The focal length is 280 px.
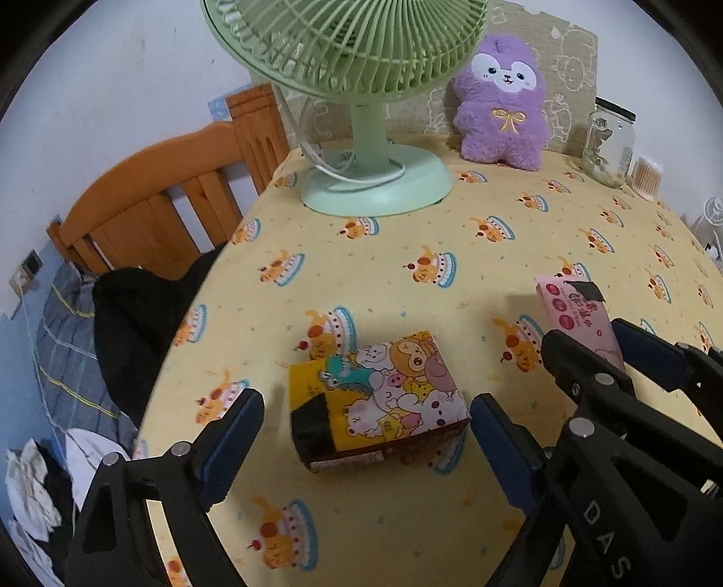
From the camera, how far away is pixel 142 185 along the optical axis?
0.41 metres

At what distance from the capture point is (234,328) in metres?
0.18

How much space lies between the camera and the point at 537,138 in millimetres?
262

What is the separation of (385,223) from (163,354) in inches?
20.65

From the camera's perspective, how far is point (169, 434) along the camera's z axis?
0.13 meters

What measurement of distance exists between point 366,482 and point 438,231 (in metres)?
0.19

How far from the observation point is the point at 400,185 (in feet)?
0.81

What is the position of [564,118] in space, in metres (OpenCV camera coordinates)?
(0.354, -0.350, 0.299)

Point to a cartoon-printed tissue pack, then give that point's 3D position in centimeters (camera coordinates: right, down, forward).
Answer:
(380, 402), at (0.7, 3.6, 11.3)

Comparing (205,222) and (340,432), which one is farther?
(205,222)

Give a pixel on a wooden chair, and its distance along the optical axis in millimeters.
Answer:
(172, 199), 470 millimeters

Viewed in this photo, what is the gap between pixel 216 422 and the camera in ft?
0.27

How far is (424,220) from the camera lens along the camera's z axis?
0.23m

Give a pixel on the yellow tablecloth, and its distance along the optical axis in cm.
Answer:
[407, 235], 22.1 cm

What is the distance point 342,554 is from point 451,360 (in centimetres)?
11.7

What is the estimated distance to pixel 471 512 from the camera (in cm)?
9.6

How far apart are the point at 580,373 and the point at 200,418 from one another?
193 millimetres

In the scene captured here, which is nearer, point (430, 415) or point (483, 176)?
point (430, 415)

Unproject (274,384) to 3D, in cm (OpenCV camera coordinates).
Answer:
(-5.2, 3.9, 15.1)

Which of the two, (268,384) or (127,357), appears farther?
(127,357)
